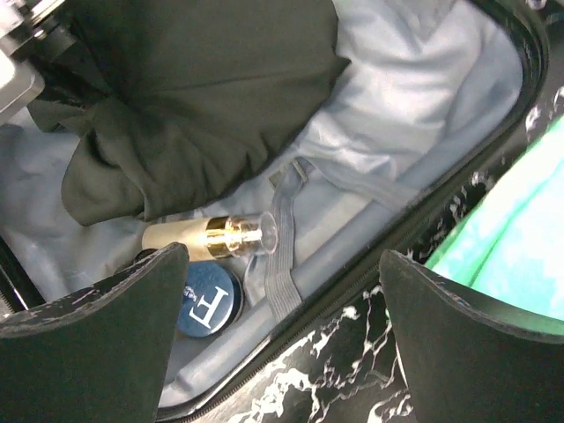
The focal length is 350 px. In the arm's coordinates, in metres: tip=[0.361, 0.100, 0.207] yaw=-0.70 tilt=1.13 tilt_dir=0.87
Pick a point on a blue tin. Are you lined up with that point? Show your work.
Blue tin: at (204, 308)
Spot straight below the gripper: (286, 278)
Offset right in the image: about -0.070 m
Offset up in the image: about -0.021 m
Image right, in the arm's axes = (cos(yaw), sin(yaw)) = (cos(-0.70), sin(-0.70)) = (0.765, -0.644)
Image up, in the arm's axes = (-sin(yaw), cos(yaw)) = (0.644, 0.765)
Move = offset right * image right + offset up * image up = -0.070 * (0.765, -0.644) + (-0.021) * (0.644, 0.765) = (-0.067, 0.029) m
Goal = tip + move = (0.361, 0.100) + (-0.067, 0.029) = (0.294, 0.129) m
Distance to move = sqrt((-0.067)^2 + 0.029^2) = 0.073 m
Lined up (within 0.02 m)? 0.073 >= 0.02, so no
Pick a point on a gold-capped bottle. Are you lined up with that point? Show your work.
Gold-capped bottle: at (211, 236)
Spot straight below the gripper: (286, 278)
Offset right in the image: about -0.061 m
Offset up in the image: about 0.037 m
Image right, in the arm's axes = (cos(yaw), sin(yaw)) = (cos(-0.70), sin(-0.70)) = (0.765, -0.644)
Image up, in the arm's axes = (-sin(yaw), cos(yaw)) = (0.644, 0.765)
Move = offset right * image right + offset up * image up = -0.061 * (0.765, -0.644) + 0.037 * (0.644, 0.765) = (-0.023, 0.068) m
Goal = tip + move = (0.361, 0.100) + (-0.023, 0.068) = (0.338, 0.168) m
Distance to move = sqrt((-0.023)^2 + 0.068^2) = 0.072 m
Lined up (within 0.02 m)? 0.072 >= 0.02, so no
